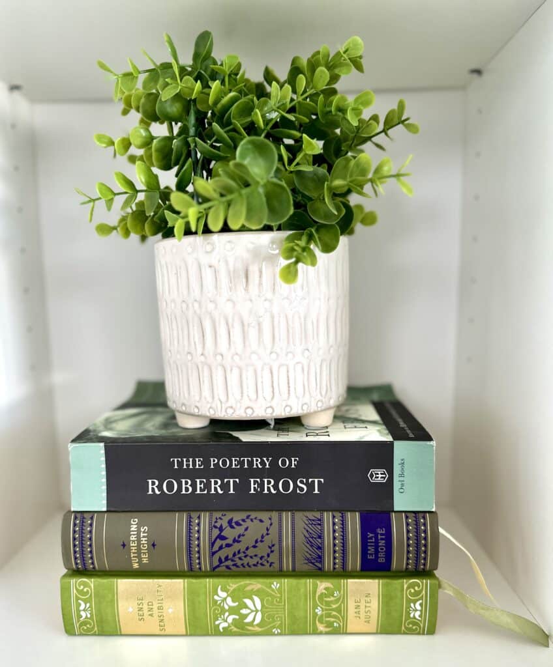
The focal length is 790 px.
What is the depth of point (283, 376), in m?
0.46
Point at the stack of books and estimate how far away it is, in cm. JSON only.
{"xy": [251, 524], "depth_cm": 45.6}
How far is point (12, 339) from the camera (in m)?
0.56
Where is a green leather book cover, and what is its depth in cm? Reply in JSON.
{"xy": [248, 604], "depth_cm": 45.6}
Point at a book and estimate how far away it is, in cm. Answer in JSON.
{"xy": [251, 540], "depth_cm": 45.6}
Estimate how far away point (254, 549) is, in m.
0.46
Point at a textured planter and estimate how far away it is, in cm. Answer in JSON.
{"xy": [251, 330], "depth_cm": 44.8}
